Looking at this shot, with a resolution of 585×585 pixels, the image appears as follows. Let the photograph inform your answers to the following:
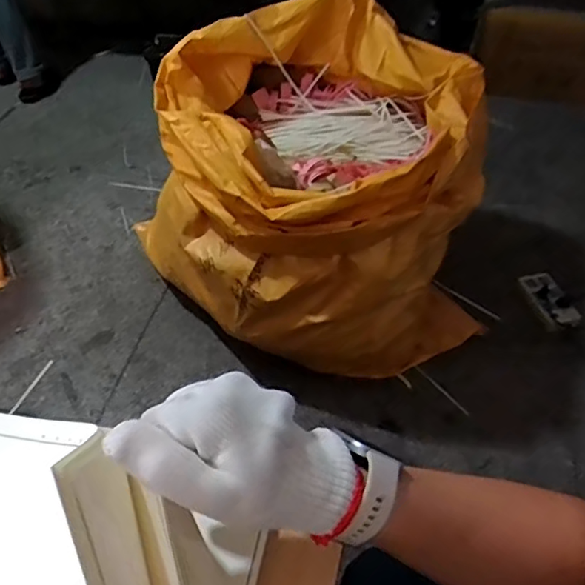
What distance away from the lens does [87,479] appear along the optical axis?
273 mm

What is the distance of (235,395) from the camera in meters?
0.284

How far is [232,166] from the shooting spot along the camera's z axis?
1.064 meters

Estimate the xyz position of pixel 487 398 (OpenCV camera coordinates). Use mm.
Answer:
(456, 246, 1281)

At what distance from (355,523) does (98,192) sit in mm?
1733

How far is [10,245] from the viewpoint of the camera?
171.9 cm

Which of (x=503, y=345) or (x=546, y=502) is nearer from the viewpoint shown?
(x=546, y=502)

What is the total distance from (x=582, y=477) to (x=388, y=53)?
103.6cm

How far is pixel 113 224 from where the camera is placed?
67.72 inches

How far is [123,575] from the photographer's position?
0.919 ft

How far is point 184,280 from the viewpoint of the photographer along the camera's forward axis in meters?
1.333

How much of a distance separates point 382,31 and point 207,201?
57.6 cm

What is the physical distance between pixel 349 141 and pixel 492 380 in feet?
2.137

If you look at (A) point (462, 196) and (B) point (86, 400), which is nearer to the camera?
(A) point (462, 196)

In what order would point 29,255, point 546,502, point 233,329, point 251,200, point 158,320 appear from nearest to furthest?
1. point 546,502
2. point 251,200
3. point 233,329
4. point 158,320
5. point 29,255

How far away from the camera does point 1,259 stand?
1.634 m

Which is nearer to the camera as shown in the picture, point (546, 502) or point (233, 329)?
point (546, 502)

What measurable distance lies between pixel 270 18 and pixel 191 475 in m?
1.124

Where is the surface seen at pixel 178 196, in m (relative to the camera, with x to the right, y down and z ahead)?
(-0.255, -0.213, 1.201)

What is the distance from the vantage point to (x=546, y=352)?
1319mm

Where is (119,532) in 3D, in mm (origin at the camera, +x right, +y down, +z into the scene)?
(-93, 128, 290)

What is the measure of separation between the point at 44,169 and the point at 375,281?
1.372 m

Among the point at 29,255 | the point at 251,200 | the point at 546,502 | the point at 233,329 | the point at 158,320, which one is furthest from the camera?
the point at 29,255
